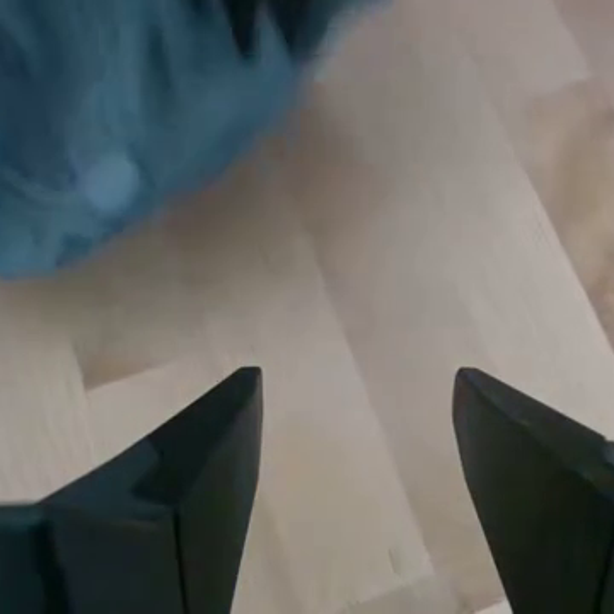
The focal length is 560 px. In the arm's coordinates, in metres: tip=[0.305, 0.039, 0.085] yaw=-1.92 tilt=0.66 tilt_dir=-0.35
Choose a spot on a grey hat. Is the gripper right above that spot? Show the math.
Grey hat: at (24, 116)
Spot straight below the gripper: (340, 439)
Offset right in the image: about -0.096 m
Offset up in the image: about 0.088 m
Image right, in the arm's axes = (cos(yaw), sin(yaw)) = (cos(-1.92), sin(-1.92)) = (-0.342, -0.940)
Image up, in the arm's axes = (-sin(yaw), cos(yaw)) = (0.940, -0.342)
Move = offset right * image right + offset up * image up = -0.096 * (-0.342, -0.940) + 0.088 * (0.940, -0.342) = (0.116, 0.060) m
Target = tip + move = (0.305, 0.039) + (0.116, 0.060) = (0.421, 0.099) m
Distance to move = sqrt(0.116^2 + 0.060^2) = 0.131 m
Lined up (within 0.02 m)? 0.131 >= 0.02, so no
